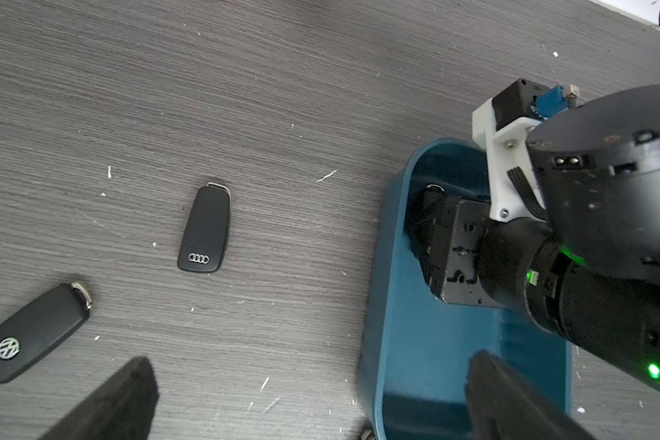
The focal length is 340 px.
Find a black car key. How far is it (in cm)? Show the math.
Position in the image: (17, 344)
Endpoints: (20, 309), (51, 351)
Span in the image = √((51 - 20)² + (351 - 309)²) = 52 px
True span ≈ 3.4 cm
Distance from the camera = focal length × true span / span in the image = 340 × 3.4 / 52 = 22.2 cm
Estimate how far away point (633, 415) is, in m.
0.352
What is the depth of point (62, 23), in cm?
29.7
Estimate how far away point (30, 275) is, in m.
0.250
